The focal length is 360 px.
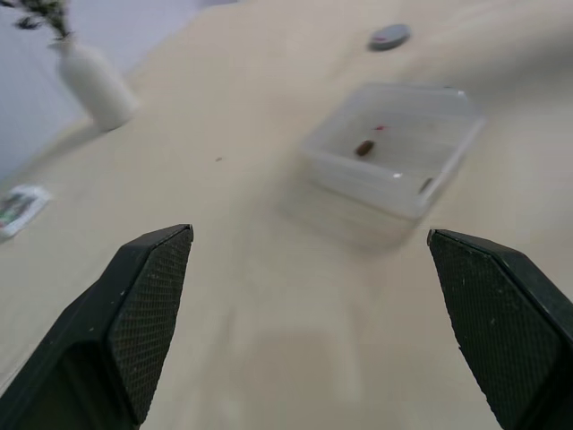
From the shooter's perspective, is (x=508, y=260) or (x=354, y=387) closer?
(x=508, y=260)

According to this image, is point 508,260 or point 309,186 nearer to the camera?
point 508,260

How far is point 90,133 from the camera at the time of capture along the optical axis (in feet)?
2.181

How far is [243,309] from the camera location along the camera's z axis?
0.863 ft

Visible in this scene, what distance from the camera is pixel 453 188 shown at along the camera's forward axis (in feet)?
0.866

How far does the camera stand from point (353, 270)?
0.251m

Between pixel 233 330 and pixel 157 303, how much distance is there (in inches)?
7.41

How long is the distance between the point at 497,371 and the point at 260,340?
0.608 ft

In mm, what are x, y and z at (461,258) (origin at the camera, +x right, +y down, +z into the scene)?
(43, 10, 86)

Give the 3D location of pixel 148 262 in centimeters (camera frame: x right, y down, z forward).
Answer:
(-2.8, 0.9, 7.2)

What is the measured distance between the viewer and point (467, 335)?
83 mm

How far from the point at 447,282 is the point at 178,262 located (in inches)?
2.84

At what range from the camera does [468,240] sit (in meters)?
0.087

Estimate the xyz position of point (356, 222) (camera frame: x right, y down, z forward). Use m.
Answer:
(0.056, 0.005, 0.282)

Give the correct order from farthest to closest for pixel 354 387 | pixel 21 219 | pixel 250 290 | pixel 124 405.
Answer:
1. pixel 21 219
2. pixel 250 290
3. pixel 354 387
4. pixel 124 405

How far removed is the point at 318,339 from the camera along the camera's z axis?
0.225 m

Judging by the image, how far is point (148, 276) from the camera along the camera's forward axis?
0.234 feet

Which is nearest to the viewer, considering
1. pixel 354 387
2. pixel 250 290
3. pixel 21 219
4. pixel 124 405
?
pixel 124 405

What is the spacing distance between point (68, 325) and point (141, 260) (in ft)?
0.058

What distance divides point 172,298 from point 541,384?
77mm

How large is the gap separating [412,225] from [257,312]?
129 millimetres

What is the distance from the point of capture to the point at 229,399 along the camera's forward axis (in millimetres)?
215

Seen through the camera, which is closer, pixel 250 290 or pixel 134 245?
pixel 134 245
